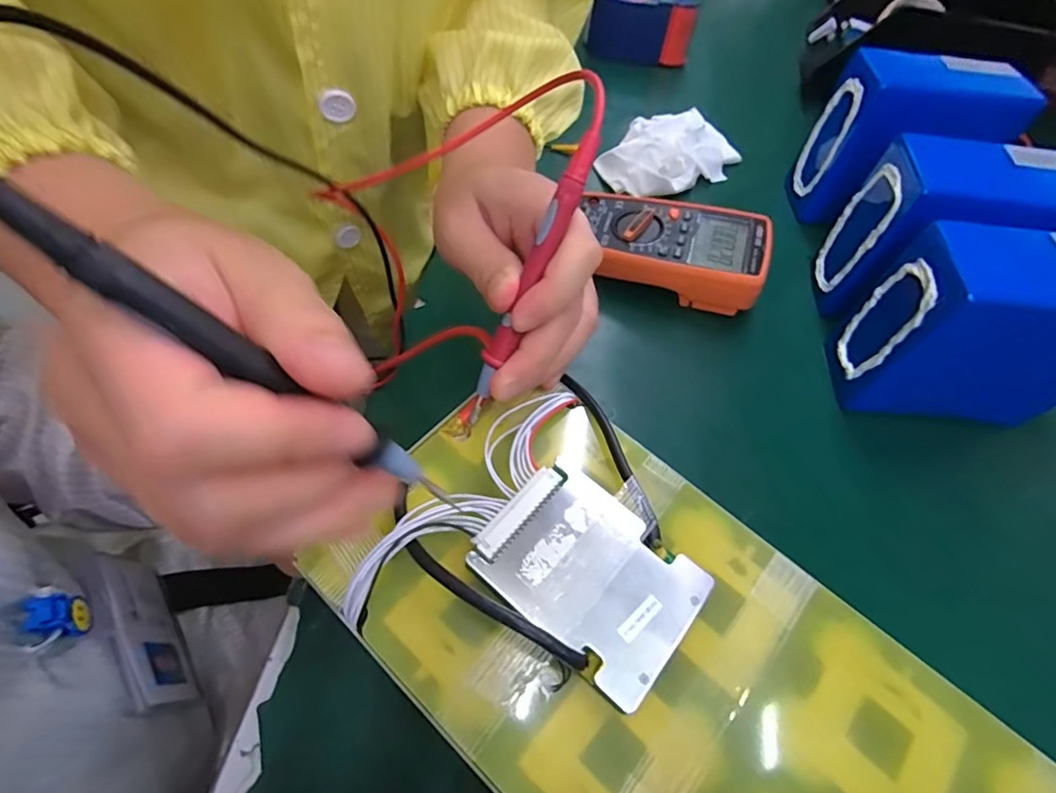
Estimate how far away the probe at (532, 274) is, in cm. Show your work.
Edge pixels: (595, 129), (469, 424)
Actual size: about 13.4 cm
Apparent size = sqrt((595 - 469)^2 + (424 - 129)^2) = 321 px
Focal length: about 530 px
Depth = focal length * actual size / apparent size = 530 * 13.4 / 321 = 22.1 cm
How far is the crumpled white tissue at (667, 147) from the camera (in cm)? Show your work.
Edge pixels: (594, 169), (733, 147)
Actual size: about 15.6 cm
Apparent size = sqrt((733 - 594)^2 + (169 - 147)^2) = 141 px
Depth = focal length * actual size / apparent size = 530 * 15.6 / 141 = 58.6 cm
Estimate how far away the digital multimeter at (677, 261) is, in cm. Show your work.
Edge pixels: (581, 209), (772, 237)
Actual size: about 18.0 cm
Apparent size = sqrt((772 - 581)^2 + (237 - 209)^2) = 193 px
Depth = focal length * actual size / apparent size = 530 * 18.0 / 193 = 49.4 cm
